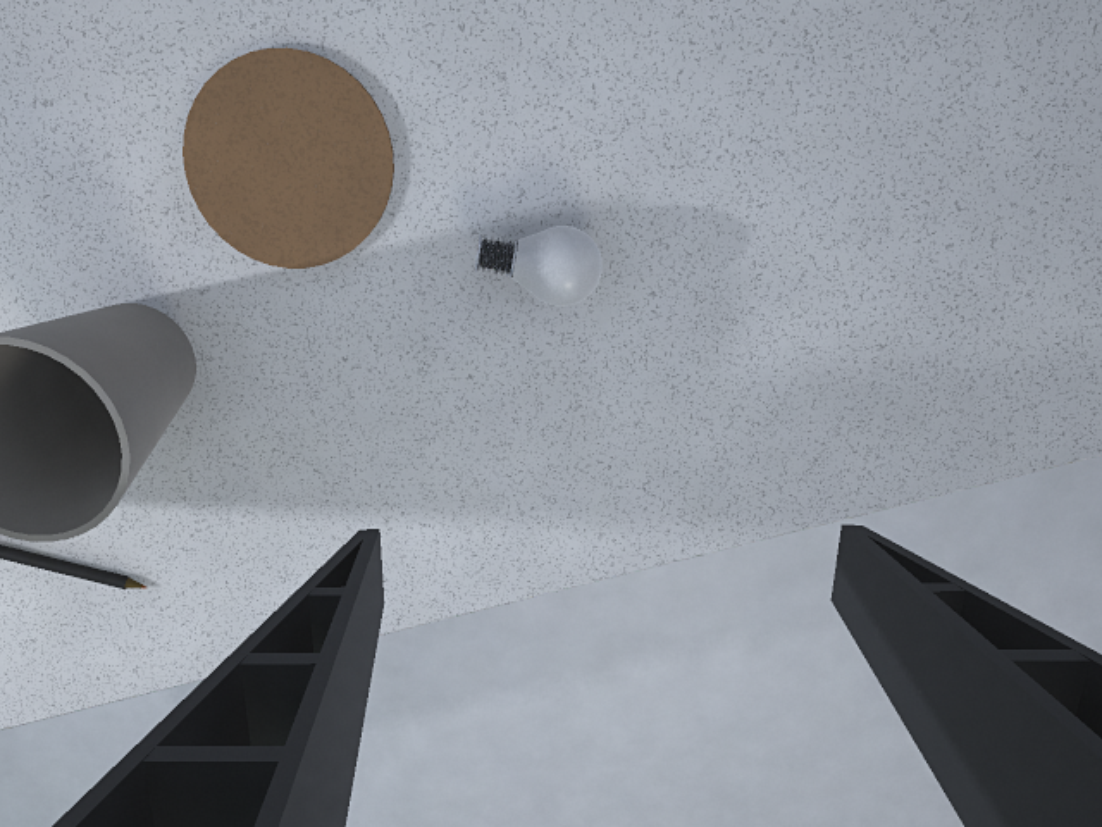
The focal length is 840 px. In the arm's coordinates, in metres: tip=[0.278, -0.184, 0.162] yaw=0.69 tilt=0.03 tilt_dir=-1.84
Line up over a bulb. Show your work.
Bulb: pixel (548, 264)
Spot straight below the gripper: (547, 276)
Offset right in the image ≈ 0.000 m
Offset up in the image ≈ 0.005 m
Image right, in the arm's axes = (cos(yaw), sin(yaw)) = (cos(0.69), sin(0.69)) = (0.771, 0.637)
Image up, in the arm's axes = (-sin(yaw), cos(yaw)) = (-0.637, 0.771)
Move = offset right * image right + offset up * image up = 0.000 * (0.771, 0.637) + 0.005 * (-0.637, 0.771) = (-0.003, 0.004) m
Target = tip + move = (0.278, -0.184) + (-0.003, 0.004) = (0.275, -0.180) m
Length of the move = sqrt((-0.003)^2 + 0.004^2) = 0.005 m
Already lined up (within 0.02 m)? 0.005 < 0.02, so yes
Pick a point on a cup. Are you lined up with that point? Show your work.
Cup: pixel (47, 422)
Spot straight below the gripper: (547, 276)
Offset right in the image ≈ -0.226 m
Offset up in the image ≈ -0.061 m
Image right, in the arm's axes = (cos(yaw), sin(yaw)) = (cos(0.69), sin(0.69)) = (0.771, 0.637)
Image up, in the arm's axes = (-sin(yaw), cos(yaw)) = (-0.637, 0.771)
Move = offset right * image right + offset up * image up = -0.226 * (0.771, 0.637) + (-0.061) * (-0.637, 0.771) = (-0.135, -0.191) m
Target = tip + move = (0.278, -0.184) + (-0.135, -0.191) = (0.143, -0.375) m
Length of the move = sqrt((-0.135)^2 + (-0.191)^2) = 0.234 m
Lined up (within 0.02 m)? 0.234 >= 0.02, so no
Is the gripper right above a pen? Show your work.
Pen: pixel (57, 565)
Spot straight below the gripper: (547, 276)
Offset right in the image ≈ -0.260 m
Offset up in the image ≈ -0.156 m
Image right, in the arm's axes = (cos(yaw), sin(yaw)) = (cos(0.69), sin(0.69)) = (0.771, 0.637)
Image up, in the arm's axes = (-sin(yaw), cos(yaw)) = (-0.637, 0.771)
Move = offset right * image right + offset up * image up = -0.260 * (0.771, 0.637) + (-0.156) * (-0.637, 0.771) = (-0.101, -0.286) m
Target = tip + move = (0.278, -0.184) + (-0.101, -0.286) = (0.177, -0.470) m
Length of the move = sqrt((-0.101)^2 + (-0.286)^2) = 0.303 m
Lined up (within 0.02 m)? 0.303 >= 0.02, so no
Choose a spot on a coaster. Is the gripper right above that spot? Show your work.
Coaster: pixel (288, 157)
Spot straight below the gripper: (547, 276)
Offset right in the image ≈ -0.114 m
Offset up in the image ≈ 0.049 m
Image right, in the arm's axes = (cos(yaw), sin(yaw)) = (cos(0.69), sin(0.69)) = (0.771, 0.637)
Image up, in the arm's axes = (-sin(yaw), cos(yaw)) = (-0.637, 0.771)
Move = offset right * image right + offset up * image up = -0.114 * (0.771, 0.637) + 0.049 * (-0.637, 0.771) = (-0.119, -0.035) m
Target = tip + move = (0.278, -0.184) + (-0.119, -0.035) = (0.159, -0.219) m
Length of the move = sqrt((-0.119)^2 + (-0.035)^2) = 0.124 m
Lined up (within 0.02 m)? 0.124 >= 0.02, so no
